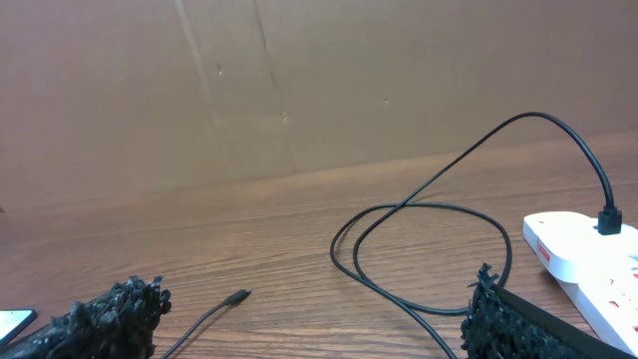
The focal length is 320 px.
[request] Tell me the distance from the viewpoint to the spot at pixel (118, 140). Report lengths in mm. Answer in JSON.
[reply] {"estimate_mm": 700}
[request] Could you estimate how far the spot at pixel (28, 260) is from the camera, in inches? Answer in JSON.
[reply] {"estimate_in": 22.5}
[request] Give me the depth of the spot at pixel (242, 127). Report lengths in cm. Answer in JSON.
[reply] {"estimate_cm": 64.3}
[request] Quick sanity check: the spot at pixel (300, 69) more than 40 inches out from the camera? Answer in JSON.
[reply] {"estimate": false}
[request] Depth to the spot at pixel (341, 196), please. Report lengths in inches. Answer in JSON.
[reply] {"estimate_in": 21.0}
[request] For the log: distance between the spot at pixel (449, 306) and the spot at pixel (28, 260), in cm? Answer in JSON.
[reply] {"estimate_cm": 69.5}
